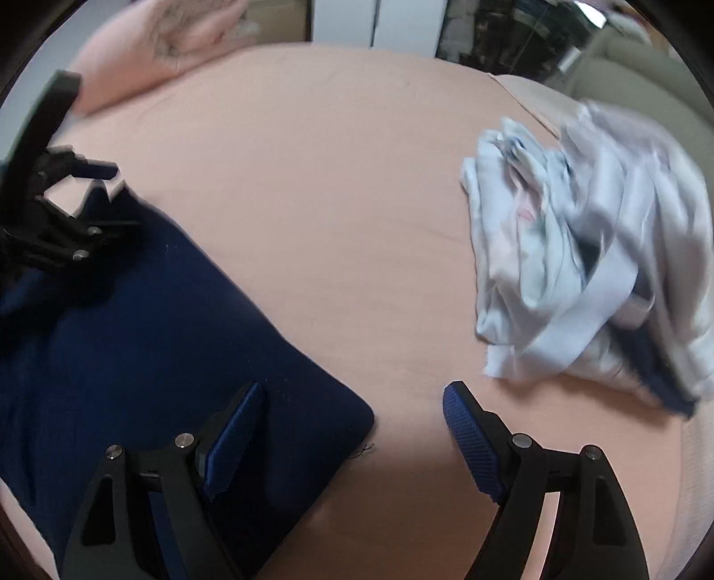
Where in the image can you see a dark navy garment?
[147, 326]

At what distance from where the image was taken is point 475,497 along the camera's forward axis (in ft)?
0.324

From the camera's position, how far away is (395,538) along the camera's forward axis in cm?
9.0

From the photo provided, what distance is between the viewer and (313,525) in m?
0.090

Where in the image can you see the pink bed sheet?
(339, 188)
